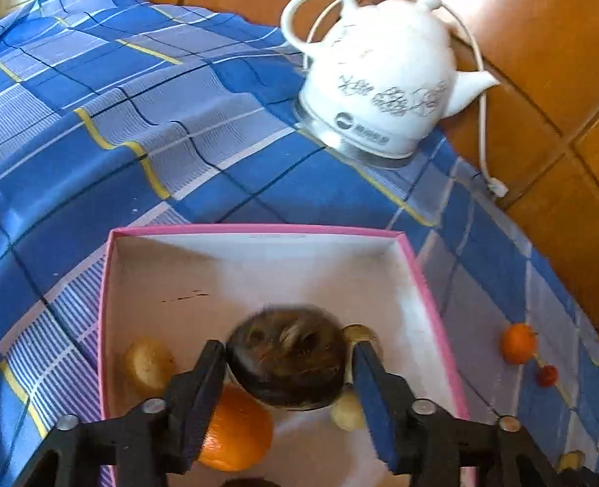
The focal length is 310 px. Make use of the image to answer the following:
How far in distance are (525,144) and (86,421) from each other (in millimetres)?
565

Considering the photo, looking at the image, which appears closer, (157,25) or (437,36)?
(437,36)

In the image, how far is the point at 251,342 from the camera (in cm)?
9.9

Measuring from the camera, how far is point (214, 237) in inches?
6.43

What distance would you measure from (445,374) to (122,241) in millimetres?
205

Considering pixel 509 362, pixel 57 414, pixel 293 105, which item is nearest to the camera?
pixel 57 414

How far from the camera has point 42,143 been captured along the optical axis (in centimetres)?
16.9

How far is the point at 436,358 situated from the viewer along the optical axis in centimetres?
17.2

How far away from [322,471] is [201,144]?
0.801ft

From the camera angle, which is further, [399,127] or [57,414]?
[399,127]

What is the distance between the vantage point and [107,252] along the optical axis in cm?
12.6

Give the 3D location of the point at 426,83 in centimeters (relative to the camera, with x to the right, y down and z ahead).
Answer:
(11.9, -15.0, 23.8)

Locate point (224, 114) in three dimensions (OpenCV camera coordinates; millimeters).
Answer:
(-69, -122, 261)

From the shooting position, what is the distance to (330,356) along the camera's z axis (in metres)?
0.098

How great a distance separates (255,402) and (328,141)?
0.257 m

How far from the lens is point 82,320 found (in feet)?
0.413

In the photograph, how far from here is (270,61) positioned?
1.173ft

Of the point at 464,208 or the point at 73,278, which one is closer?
the point at 73,278

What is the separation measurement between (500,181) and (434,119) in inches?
8.97

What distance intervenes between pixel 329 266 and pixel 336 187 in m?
0.089

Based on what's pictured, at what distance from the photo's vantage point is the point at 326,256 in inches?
7.88

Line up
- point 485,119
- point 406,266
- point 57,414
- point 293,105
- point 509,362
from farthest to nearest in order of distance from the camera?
point 485,119 > point 293,105 > point 509,362 > point 406,266 > point 57,414

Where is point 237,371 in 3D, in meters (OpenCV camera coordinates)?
(-0.021, 0.044, 0.097)
